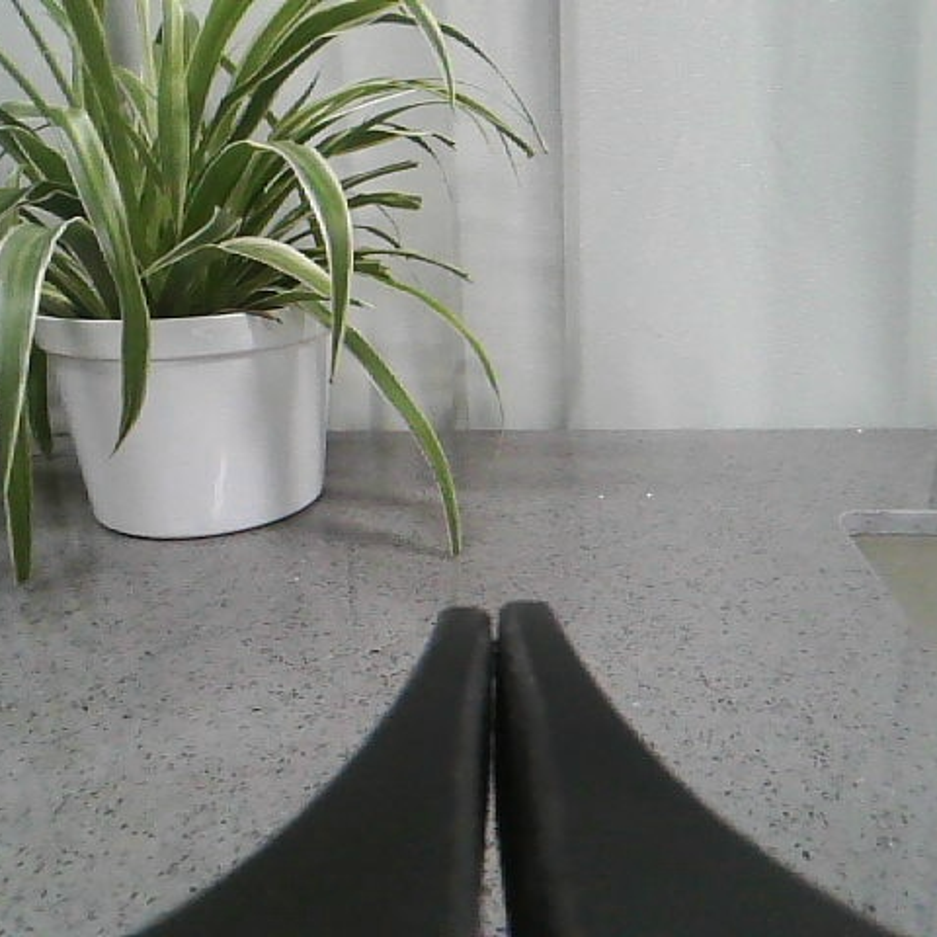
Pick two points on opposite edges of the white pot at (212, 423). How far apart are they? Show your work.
Physical size ~ 14.7 cm
Endpoints: (69, 427), (326, 421)
Size in pixels = sqrt((326 - 69)**2 + (427 - 421)**2) = 257 px
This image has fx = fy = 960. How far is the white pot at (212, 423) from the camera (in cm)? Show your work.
Distance from the camera = focal length * physical size / size in pixels = 960 * 14.7 / 257 = 54.9 cm
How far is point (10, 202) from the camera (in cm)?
40.2
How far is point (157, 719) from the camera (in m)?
0.380
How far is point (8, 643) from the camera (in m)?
0.447
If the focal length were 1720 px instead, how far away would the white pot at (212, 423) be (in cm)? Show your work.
Distance from the camera = focal length * physical size / size in pixels = 1720 * 14.7 / 257 = 98.4 cm
